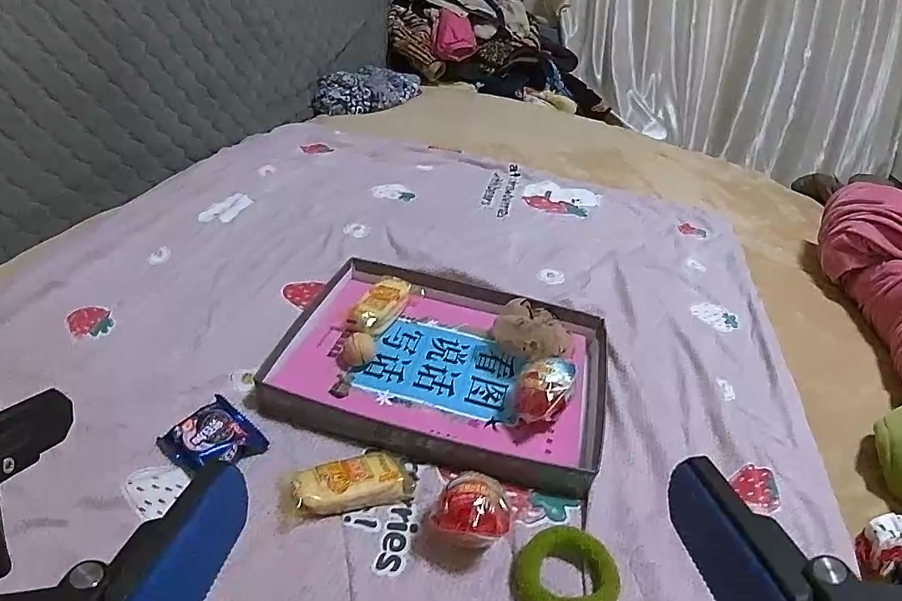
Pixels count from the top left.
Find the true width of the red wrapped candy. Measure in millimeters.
Approximately 53 mm.
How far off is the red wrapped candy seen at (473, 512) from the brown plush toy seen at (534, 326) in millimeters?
Approximately 221 mm.
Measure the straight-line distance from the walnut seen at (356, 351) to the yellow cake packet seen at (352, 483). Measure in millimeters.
Approximately 155 mm.
